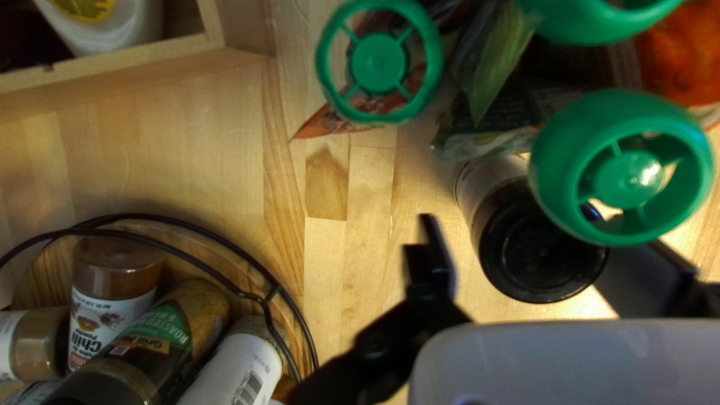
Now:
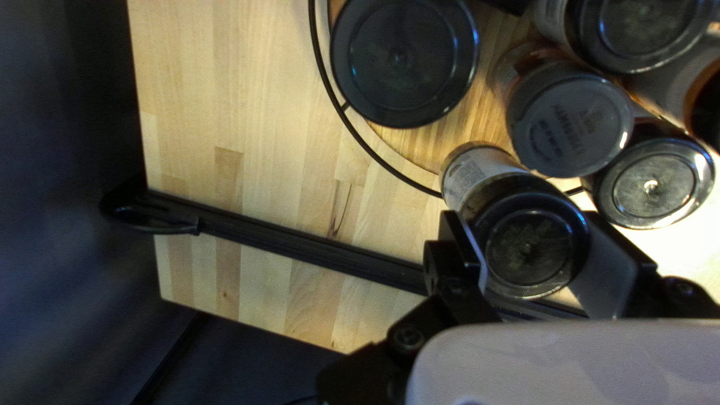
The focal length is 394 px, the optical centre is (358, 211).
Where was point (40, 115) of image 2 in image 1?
out of view
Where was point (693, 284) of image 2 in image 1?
on the gripper
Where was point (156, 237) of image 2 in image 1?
out of view
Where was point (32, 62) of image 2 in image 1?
out of view
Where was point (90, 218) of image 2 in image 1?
out of view
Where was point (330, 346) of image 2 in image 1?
out of view
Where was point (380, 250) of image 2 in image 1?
out of view
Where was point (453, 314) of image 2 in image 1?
on the gripper
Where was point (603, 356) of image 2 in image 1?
on the gripper
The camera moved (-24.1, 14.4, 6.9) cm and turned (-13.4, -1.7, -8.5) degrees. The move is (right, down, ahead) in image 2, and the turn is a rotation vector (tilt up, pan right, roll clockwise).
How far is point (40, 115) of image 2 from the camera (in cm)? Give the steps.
Match in image 1: out of view, so can't triangulate
Depth: about 41.8 cm
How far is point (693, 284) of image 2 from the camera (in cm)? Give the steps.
Match in image 1: it moves with the camera, so can't triangulate
Depth: about 11.6 cm
